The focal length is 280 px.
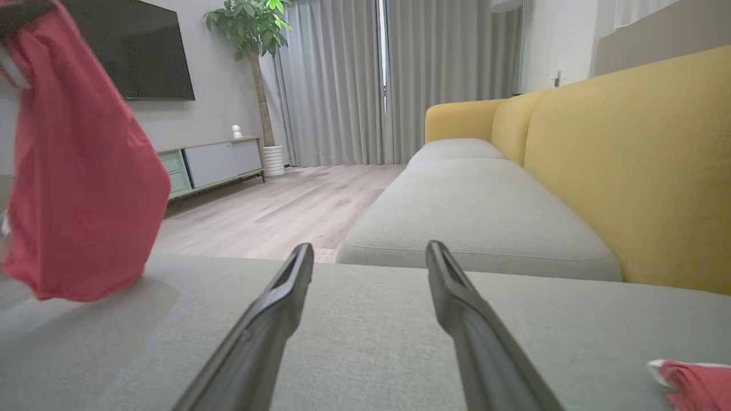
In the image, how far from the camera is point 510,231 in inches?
22.74

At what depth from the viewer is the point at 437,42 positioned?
3116mm

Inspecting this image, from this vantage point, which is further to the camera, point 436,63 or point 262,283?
point 436,63

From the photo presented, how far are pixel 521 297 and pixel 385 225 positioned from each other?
368 millimetres

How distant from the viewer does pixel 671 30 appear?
2.694ft

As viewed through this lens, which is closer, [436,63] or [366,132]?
[436,63]

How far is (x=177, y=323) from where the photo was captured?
326 mm

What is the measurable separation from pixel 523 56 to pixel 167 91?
3326 mm

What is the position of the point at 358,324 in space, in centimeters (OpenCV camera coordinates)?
(-0.8, 10.2, 29.9)

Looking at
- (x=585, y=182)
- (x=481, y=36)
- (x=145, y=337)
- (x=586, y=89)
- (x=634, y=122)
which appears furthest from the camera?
(x=481, y=36)

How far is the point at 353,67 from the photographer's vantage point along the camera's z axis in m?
3.45

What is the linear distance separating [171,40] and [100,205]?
110.08 inches

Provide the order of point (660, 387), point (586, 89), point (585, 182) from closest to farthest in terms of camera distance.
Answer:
point (660, 387), point (585, 182), point (586, 89)

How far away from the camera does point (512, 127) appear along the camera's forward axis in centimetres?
160.7

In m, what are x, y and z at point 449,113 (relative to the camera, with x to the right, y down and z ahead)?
(0.757, -1.054, 2.561)

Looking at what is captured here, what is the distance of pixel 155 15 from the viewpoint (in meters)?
2.13

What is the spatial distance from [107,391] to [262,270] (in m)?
0.23

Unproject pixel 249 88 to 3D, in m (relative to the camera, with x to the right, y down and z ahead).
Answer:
(-1.373, -1.653, 3.293)

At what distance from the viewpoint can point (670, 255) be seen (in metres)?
0.43

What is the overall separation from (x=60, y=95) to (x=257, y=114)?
356.1 centimetres

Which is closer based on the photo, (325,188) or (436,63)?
(325,188)

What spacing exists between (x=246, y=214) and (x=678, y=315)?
214.9 centimetres

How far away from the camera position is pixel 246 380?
0.06 meters
